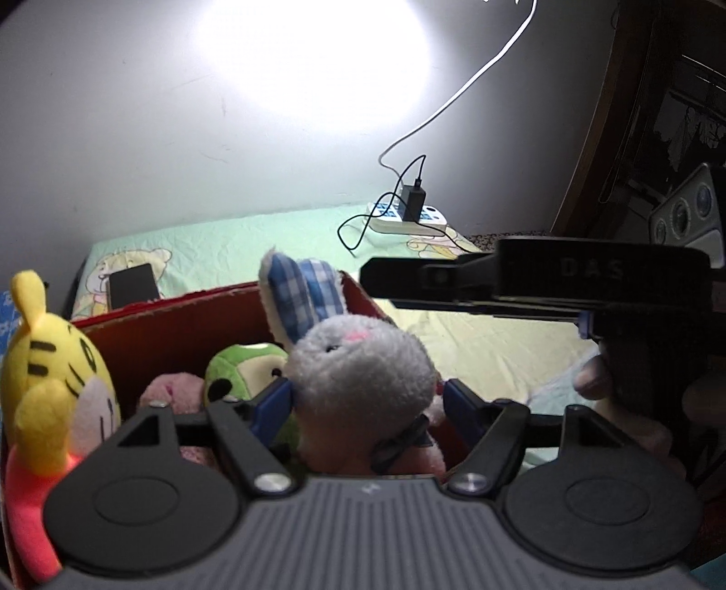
<question>Am I right that the white power strip seen at (389, 222) is closer to the camera than the green frog plush seen at (245, 372), or not?</question>
<answer>No</answer>
<question>Camera-to-dark phone seen at (132, 286) range?</question>
<answer>Around 382 millimetres</answer>
<question>What's the distance between the surface at (643, 192) and the red cardboard box seen at (182, 318)?</question>
<answer>Around 2749 millimetres</answer>
<question>What's the z-distance of the white plush rabbit seen at (359, 377) from the camera?</question>
<answer>Around 127 millimetres</answer>
<question>The surface at (336, 170) and the pink plush seen at (173, 395): which is further from the camera?</question>
<answer>The surface at (336, 170)</answer>
<question>What's the depth to the red cardboard box seen at (182, 318)?</question>
<answer>Around 220 millimetres</answer>
<question>Measure the straight-line distance from the white plush rabbit seen at (359, 377) to the green frog plush seen at (245, 372).</question>
<answer>Around 104 millimetres</answer>
<question>What depth does the camera see the surface at (376, 177) at?</question>
<answer>Around 757 millimetres</answer>
